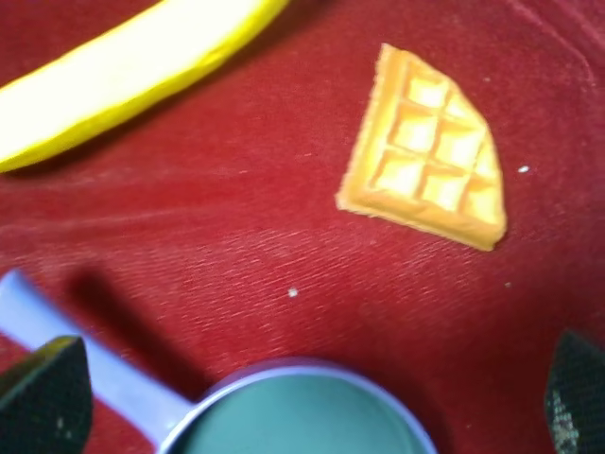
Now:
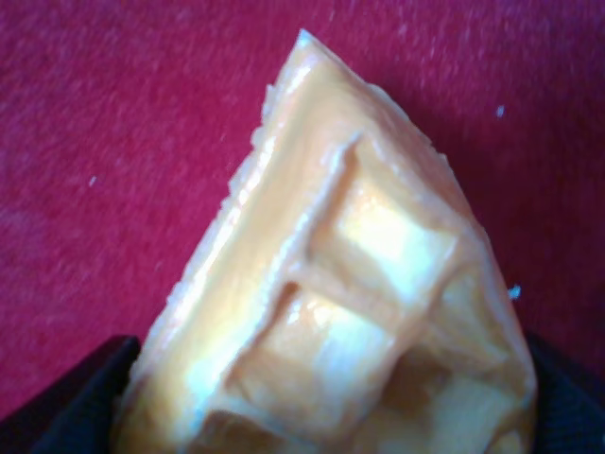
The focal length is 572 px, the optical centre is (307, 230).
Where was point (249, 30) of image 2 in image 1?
[363, 71]
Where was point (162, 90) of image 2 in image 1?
[330, 105]
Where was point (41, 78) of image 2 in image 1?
[278, 112]
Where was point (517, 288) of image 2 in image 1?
[524, 166]
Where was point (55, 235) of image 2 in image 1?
[292, 186]
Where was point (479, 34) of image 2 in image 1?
[465, 49]
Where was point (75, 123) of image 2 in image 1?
[294, 129]
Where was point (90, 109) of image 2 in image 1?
[300, 121]
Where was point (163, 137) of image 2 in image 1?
[334, 127]
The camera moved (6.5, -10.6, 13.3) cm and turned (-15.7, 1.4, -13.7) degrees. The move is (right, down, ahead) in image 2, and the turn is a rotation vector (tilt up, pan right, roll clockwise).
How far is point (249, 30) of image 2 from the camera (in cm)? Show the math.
In image 1: (363, 71)
Lens distortion: small
Corrected for the turn = (363, 71) rotated by (15.7, -1.4, 13.7) degrees = (415, -95)
Parallax in x = 415 − 249 = 166 px
Pixels from centre = 415 − 307 = 108 px
Depth = (focal length × move right − pixels from centre × move ahead) ÷ parallax = (572 × 6.5 − 108 × 13.3) ÷ 166 = (3718 − 1436.4) ÷ 166 = 2281.6 ÷ 166 = 13.7 cm
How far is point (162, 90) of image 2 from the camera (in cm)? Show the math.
In image 1: (330, 105)
Lens distortion: small
Corrected for the turn = (330, 105) rotated by (15.7, -1.4, 13.7) degrees = (370, -64)
Parallax in x = 370 − 162 = 208 px
Pixels from centre = 370 − 307 = 63 px
Depth = (focal length × move right − pixels from centre × move ahead) ÷ parallax = (572 × 6.5 − 63 × 13.3) ÷ 208 = (3718 − 837.9) ÷ 208 = 2880.1 ÷ 208 = 13.8 cm
